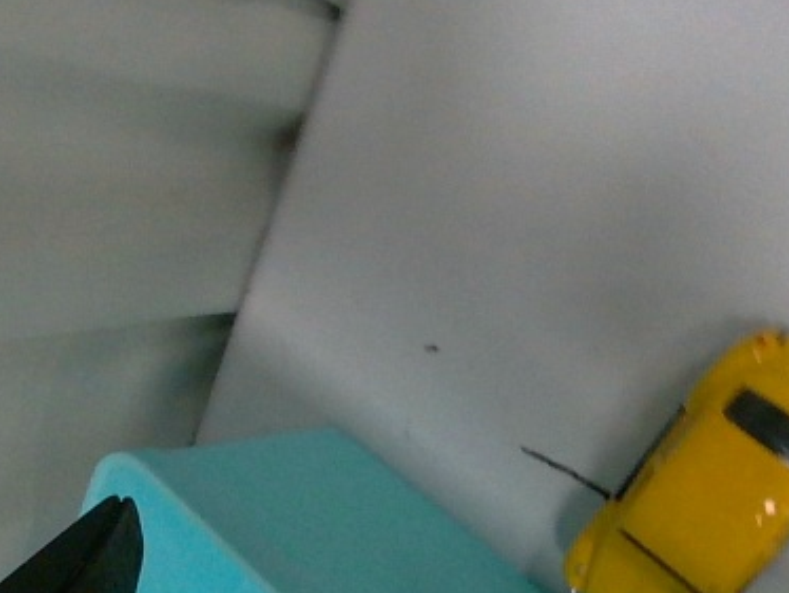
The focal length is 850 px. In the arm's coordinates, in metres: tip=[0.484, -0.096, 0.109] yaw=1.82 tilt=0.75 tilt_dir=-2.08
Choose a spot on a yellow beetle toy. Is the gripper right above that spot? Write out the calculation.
Yellow beetle toy: pixel (724, 492)
Where the gripper would land: (724, 395)
Error right in the image ≈ 0.003 m
Error up in the image ≈ -0.025 m
Image right, in the arm's axes = (cos(yaw), sin(yaw)) = (cos(1.82), sin(1.82)) = (-0.247, 0.969)
Image up, in the arm's axes = (-sin(yaw), cos(yaw)) = (-0.969, -0.247)
Move = error right × image right + error up × image up = 0.003 × (-0.247, 0.969) + (-0.025) × (-0.969, -0.247) = (0.023, 0.009) m
Target = tip + move = (0.484, -0.096) + (0.023, 0.009) = (0.507, -0.087) m
Distance to move = √(0.023² + 0.009²) = 0.025 m
Lined up (within 0.02 m)? 0.025 ≥ 0.02, so no
